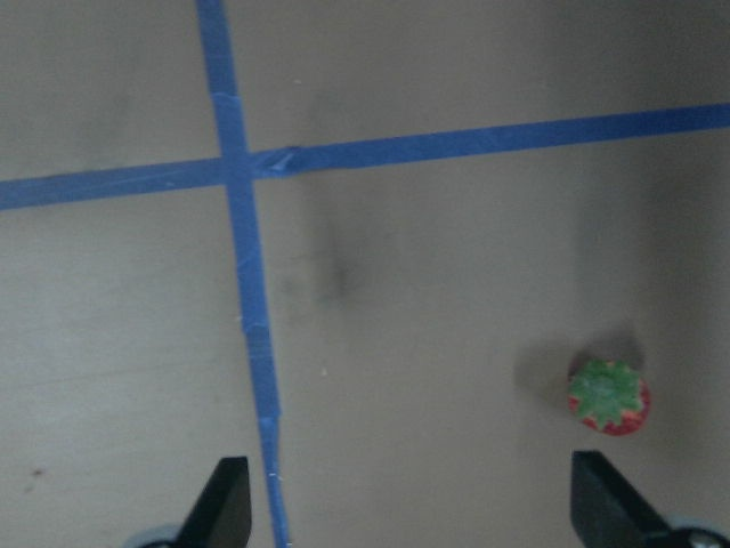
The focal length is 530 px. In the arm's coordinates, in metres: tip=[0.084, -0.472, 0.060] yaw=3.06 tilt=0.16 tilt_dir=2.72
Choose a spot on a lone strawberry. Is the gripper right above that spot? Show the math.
Lone strawberry: at (607, 395)
Where the gripper would land: (372, 387)
Gap right in the picture ≈ 0.091 m
Gap up in the picture ≈ -0.001 m
Picture right, in the arm's axes = (cos(yaw), sin(yaw)) = (cos(3.06), sin(3.06)) = (-0.997, 0.082)
Picture up, in the arm's axes = (-sin(yaw), cos(yaw)) = (-0.082, -0.997)
Move = gap right × picture right + gap up × picture up = 0.091 × (-0.997, 0.082) + (-0.001) × (-0.082, -0.997) = (-0.091, 0.008) m
Goal = tip + move = (0.084, -0.472) + (-0.091, 0.008) = (-0.007, -0.464) m
Distance to move = √((-0.091)² + 0.008²) = 0.091 m
Lined up (within 0.02 m)? 0.091 ≥ 0.02, so no
